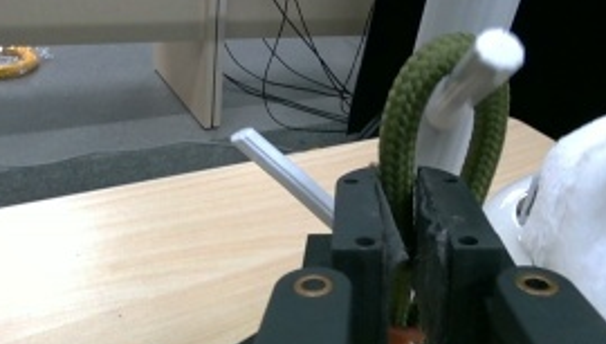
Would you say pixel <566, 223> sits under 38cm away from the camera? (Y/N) Y.
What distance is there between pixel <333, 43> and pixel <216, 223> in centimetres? 137.8
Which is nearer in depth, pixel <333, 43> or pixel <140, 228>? pixel <140, 228>
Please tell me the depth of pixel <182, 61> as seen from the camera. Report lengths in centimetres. 166.5
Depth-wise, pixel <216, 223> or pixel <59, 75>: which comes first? pixel <216, 223>
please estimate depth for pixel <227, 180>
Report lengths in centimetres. 40.2
